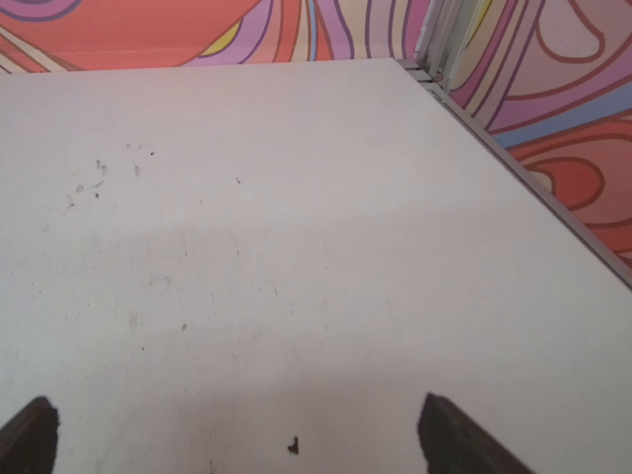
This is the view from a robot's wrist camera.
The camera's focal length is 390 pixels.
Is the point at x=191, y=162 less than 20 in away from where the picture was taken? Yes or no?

Yes

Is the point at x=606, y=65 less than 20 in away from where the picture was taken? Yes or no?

Yes

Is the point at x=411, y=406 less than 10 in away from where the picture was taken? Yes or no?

Yes

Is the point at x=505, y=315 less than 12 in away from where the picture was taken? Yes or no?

Yes

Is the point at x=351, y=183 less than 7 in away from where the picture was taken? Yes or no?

No

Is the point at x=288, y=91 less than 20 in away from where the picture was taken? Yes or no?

Yes

